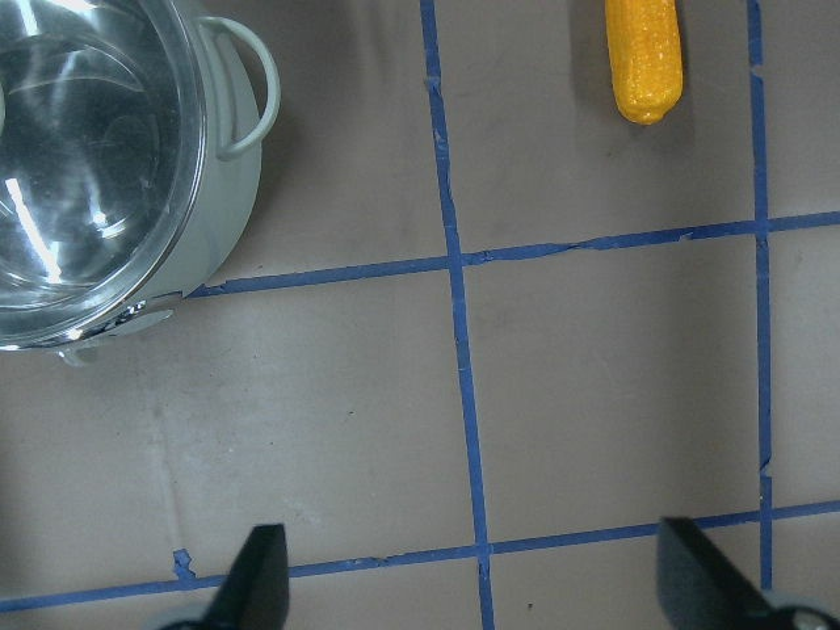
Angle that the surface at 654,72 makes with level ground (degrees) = 3
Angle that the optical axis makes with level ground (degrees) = 81
